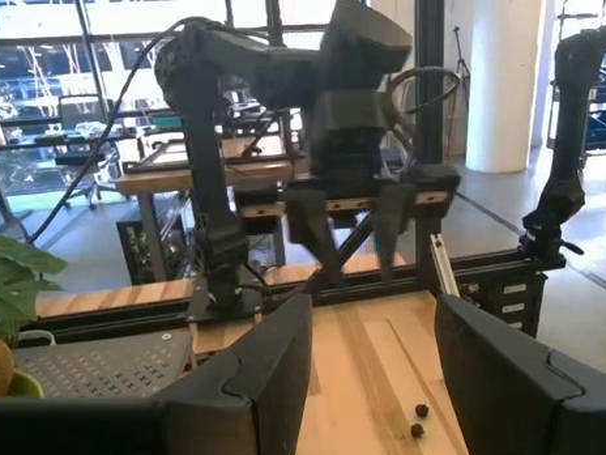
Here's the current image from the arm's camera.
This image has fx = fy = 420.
Prompt: If one sentence says the perforated grey stand located at 126,366 is not left of centre and another says the perforated grey stand located at 126,366 is not right of centre, which sentence is wrong, the second or the first?
Response: the first

Prompt: Sharing only one half of the picture, right or left, which half would mostly leave out the green bowl located at 24,387?
Response: right

Prompt: Suppose someone pokes the perforated grey stand located at 126,366 so it slides left in the picture; does it go away from the centre or toward the centre of the frame?
Response: away from the centre

Prompt: Drag the green bowl located at 24,387 horizontally toward the nearest side edge of the frame. Which of its sides is at the back, left or right?
Response: right

